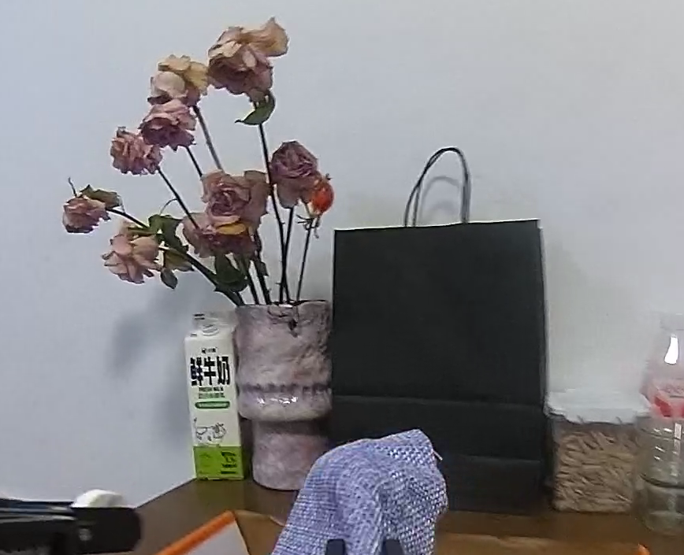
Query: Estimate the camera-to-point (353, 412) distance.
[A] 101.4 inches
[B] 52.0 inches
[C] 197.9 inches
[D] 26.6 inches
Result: [D]
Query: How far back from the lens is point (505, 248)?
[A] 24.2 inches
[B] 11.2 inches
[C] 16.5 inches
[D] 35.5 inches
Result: [A]
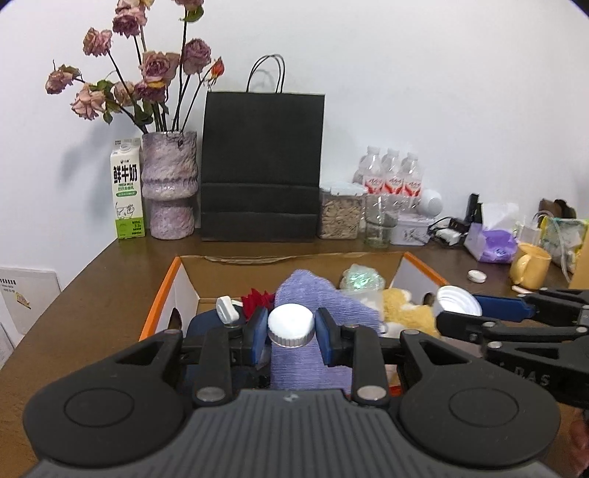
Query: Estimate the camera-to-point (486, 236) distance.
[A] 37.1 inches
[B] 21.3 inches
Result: [B]
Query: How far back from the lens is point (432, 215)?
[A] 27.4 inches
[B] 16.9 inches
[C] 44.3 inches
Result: [A]
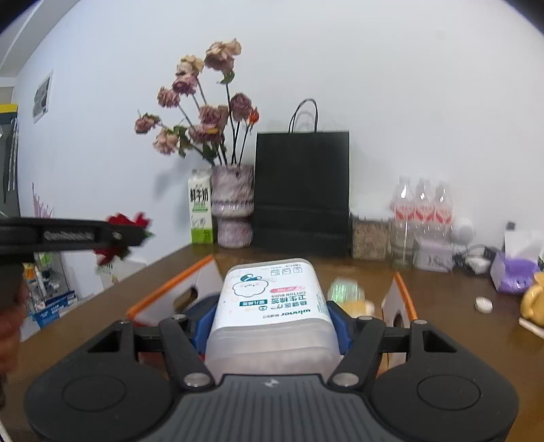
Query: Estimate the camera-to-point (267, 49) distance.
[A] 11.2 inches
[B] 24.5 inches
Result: [B]
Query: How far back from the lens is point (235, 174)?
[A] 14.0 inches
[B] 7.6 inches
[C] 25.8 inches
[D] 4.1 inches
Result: [C]
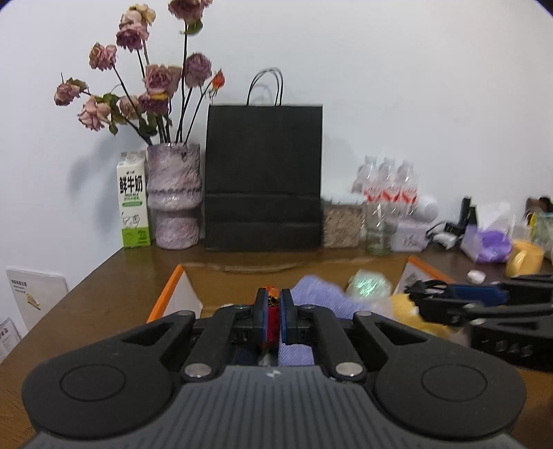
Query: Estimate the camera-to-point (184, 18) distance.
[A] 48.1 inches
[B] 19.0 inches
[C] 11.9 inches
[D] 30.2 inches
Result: [C]
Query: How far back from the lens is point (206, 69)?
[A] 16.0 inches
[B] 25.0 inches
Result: [A]
